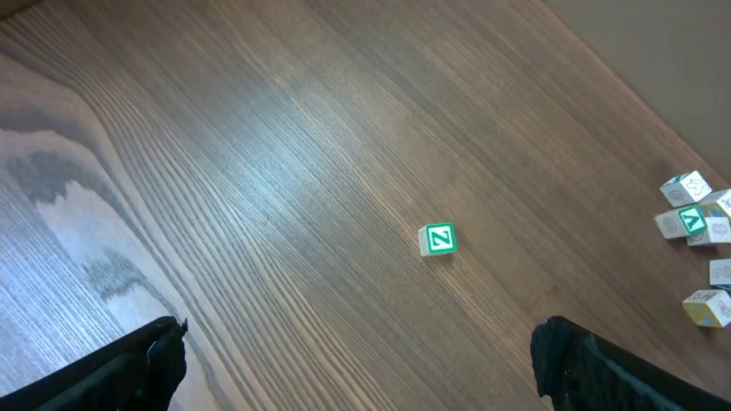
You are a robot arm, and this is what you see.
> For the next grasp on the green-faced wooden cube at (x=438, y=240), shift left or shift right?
Right!
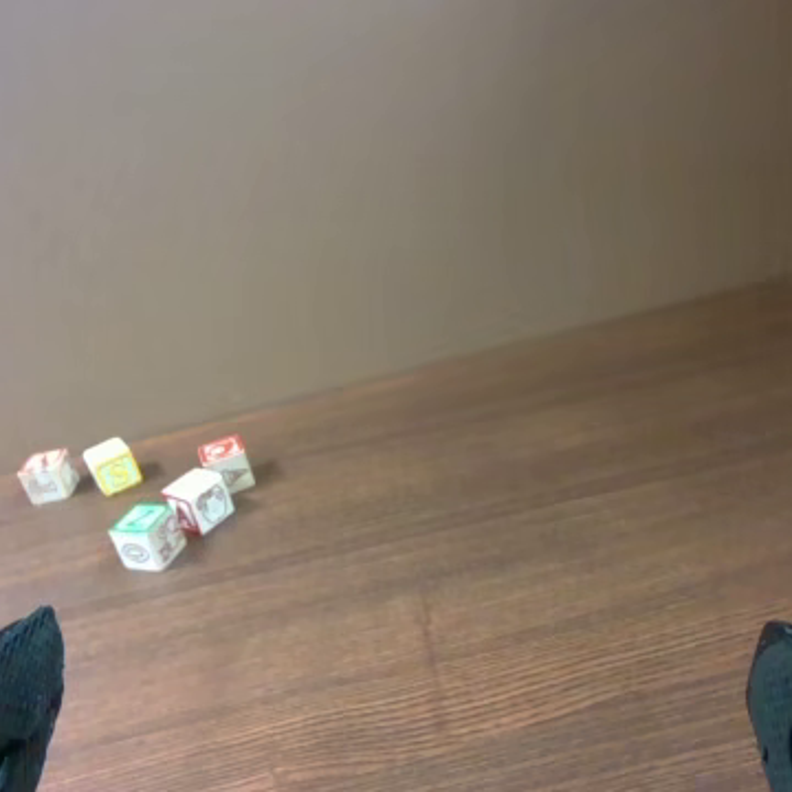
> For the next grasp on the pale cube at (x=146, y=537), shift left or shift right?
Left!
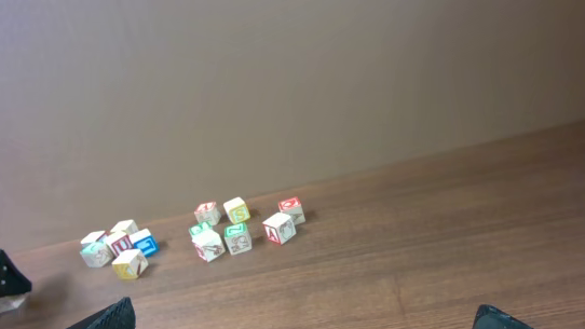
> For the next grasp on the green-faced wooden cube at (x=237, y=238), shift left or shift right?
Left!
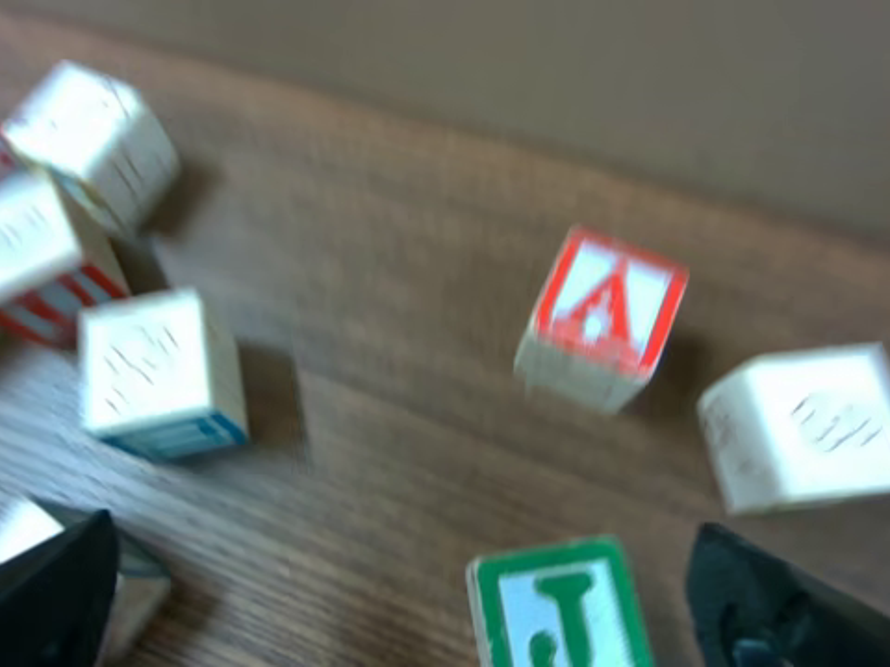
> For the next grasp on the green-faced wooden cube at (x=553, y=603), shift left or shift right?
Right!
